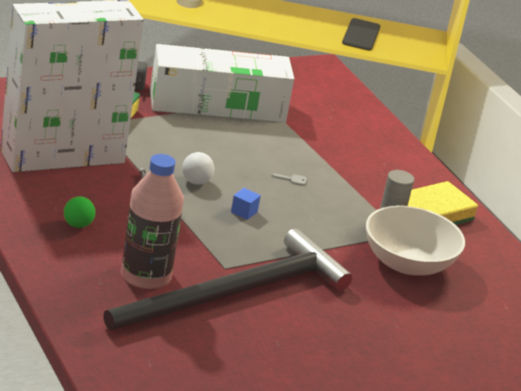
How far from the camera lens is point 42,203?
2.09 metres

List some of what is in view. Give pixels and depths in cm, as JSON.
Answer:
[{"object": "key", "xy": [293, 178], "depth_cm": 223.8}, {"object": "box", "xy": [221, 83], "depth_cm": 233.7}]

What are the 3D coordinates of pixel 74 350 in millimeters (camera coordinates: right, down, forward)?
(-214, 179, 1835)

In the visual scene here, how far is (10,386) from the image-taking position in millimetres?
2961

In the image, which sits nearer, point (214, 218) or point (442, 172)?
point (214, 218)

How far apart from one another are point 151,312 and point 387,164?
0.57m

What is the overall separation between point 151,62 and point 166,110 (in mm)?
1839

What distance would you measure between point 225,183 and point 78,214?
0.26 metres

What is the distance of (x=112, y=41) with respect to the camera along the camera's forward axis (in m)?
2.10

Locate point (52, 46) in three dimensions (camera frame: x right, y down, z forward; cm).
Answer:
(-26.9, -19.3, 206.2)

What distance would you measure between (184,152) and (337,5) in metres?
2.49

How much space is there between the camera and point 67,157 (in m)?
2.17

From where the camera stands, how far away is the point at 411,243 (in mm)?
2139

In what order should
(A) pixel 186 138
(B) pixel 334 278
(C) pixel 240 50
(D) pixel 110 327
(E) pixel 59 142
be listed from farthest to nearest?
(C) pixel 240 50
(A) pixel 186 138
(E) pixel 59 142
(B) pixel 334 278
(D) pixel 110 327

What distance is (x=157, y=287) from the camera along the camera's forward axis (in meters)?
1.97

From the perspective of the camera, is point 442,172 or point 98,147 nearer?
point 98,147

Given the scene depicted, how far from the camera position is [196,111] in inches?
92.83

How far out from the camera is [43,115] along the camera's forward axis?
83.23 inches
